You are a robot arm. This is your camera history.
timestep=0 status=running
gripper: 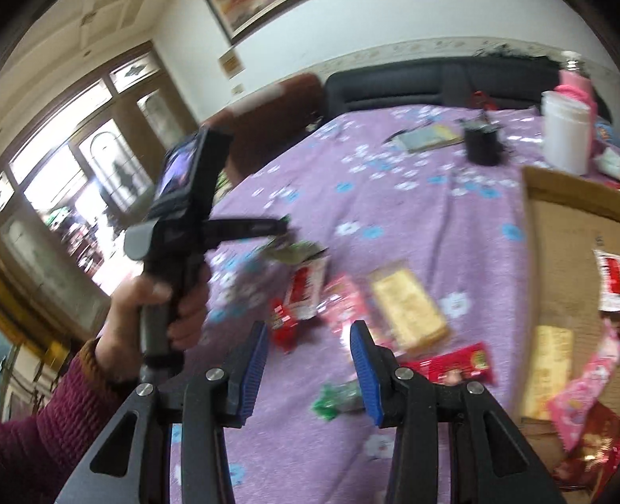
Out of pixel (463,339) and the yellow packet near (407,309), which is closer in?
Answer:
pixel (463,339)
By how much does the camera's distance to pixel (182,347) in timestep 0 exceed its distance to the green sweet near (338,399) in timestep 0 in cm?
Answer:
4.1
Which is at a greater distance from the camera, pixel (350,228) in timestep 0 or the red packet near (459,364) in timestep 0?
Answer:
pixel (350,228) in timestep 0
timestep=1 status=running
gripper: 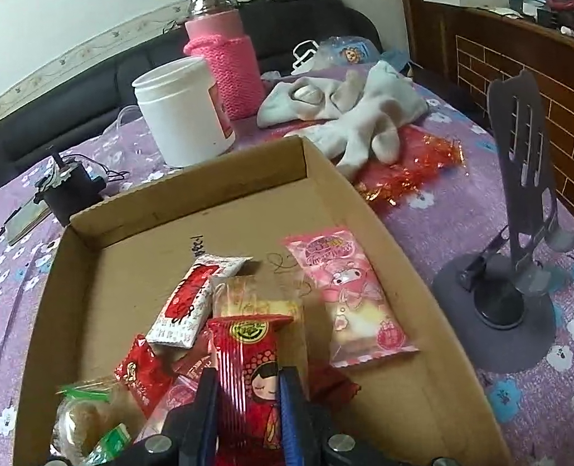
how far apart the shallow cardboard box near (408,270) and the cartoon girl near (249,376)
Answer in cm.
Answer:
8.6
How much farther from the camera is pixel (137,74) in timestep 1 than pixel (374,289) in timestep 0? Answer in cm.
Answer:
99.6
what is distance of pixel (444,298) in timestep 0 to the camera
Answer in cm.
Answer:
16.7
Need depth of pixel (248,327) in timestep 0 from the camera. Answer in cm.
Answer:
22.2
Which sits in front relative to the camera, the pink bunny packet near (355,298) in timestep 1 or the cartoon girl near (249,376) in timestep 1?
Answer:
cartoon girl
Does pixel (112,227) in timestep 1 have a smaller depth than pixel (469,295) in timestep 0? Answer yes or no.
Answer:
no
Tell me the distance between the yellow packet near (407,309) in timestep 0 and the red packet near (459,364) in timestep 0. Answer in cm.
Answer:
5.9
